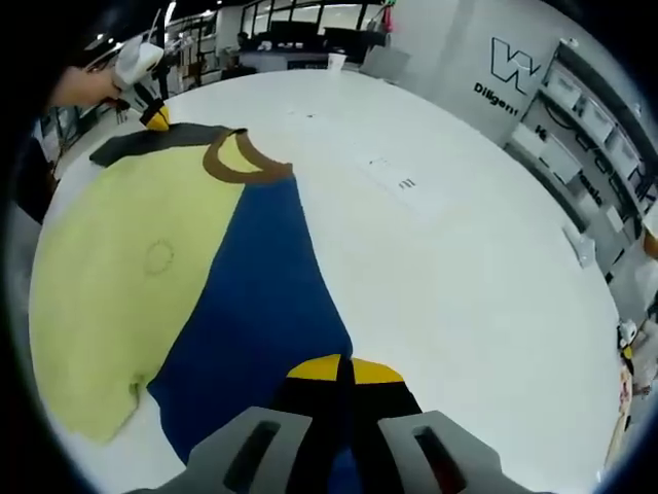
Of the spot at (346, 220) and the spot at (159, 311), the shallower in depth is the spot at (159, 311).
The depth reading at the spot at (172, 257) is 133 millimetres.
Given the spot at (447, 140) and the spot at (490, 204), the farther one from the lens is the spot at (447, 140).
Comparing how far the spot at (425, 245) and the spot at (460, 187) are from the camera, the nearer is the spot at (425, 245).
